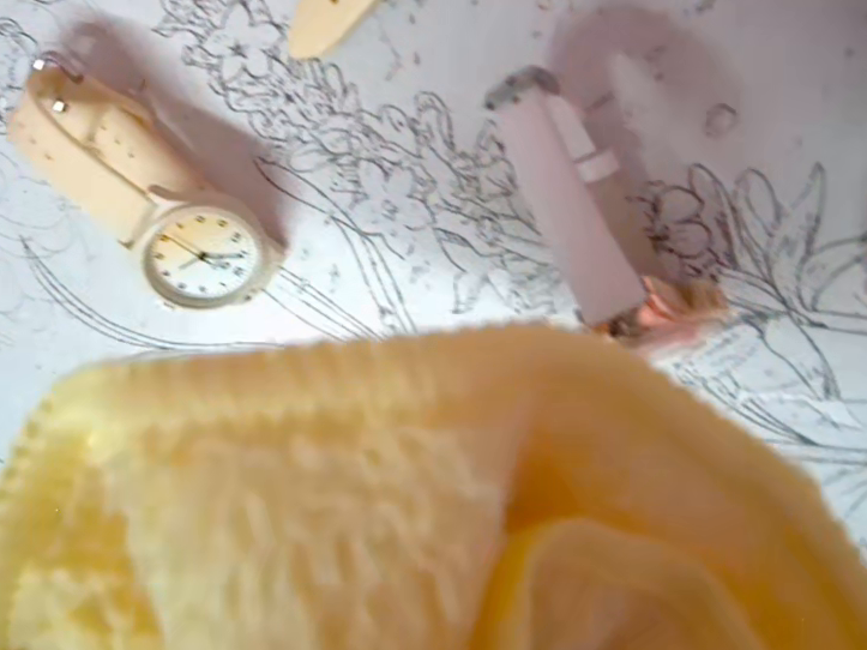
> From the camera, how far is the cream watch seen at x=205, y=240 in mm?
201
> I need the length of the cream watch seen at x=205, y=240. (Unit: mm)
75
